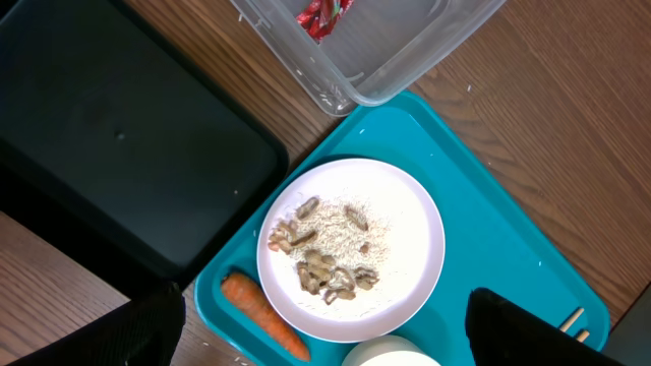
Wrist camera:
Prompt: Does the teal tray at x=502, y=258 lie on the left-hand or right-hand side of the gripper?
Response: Right

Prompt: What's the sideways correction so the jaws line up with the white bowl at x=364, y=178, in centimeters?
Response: 3.8 centimeters right

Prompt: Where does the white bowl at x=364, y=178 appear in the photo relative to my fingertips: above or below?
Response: Above

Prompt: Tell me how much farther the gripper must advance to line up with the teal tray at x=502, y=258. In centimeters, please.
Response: 22.4 centimeters

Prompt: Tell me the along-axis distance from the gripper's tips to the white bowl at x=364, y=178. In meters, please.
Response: 0.226 meters

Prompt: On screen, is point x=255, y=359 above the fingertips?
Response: No

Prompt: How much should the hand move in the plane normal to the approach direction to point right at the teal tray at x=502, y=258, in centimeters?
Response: 19.8 centimeters right, 16.6 centimeters down

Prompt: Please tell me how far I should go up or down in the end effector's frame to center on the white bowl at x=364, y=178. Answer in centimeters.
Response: 6.7 centimeters down

